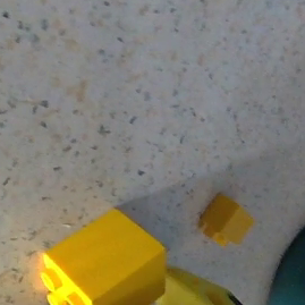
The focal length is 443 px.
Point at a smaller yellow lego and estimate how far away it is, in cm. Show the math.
Pixel: (226, 219)
Opposite edges: (213, 239), (238, 204)
Size in the image = sqrt((238 - 213)^2 + (239 - 204)^2) = 43 px
True size: about 2.4 cm
Depth = focal length * true size / size in the image = 443 * 2.4 / 43 = 24.7 cm
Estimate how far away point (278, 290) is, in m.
0.41
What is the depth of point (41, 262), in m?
0.18
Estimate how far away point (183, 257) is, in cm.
26.3
